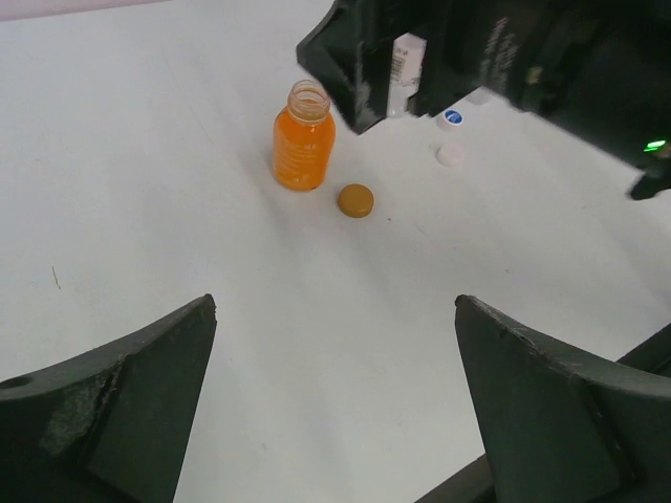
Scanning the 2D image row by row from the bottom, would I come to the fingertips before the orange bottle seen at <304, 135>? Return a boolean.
True.
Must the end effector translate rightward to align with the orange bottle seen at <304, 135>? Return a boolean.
false
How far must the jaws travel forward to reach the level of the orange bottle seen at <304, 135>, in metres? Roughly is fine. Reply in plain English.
The fingertips would come level with the orange bottle seen at <304, 135> after a forward move of 0.26 m.
